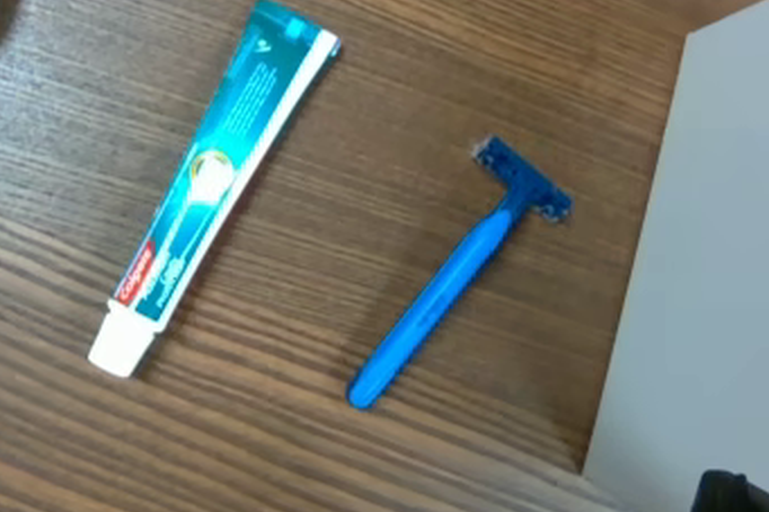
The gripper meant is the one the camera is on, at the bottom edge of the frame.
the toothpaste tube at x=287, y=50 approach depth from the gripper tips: 0.197 m
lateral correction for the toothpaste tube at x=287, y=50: left
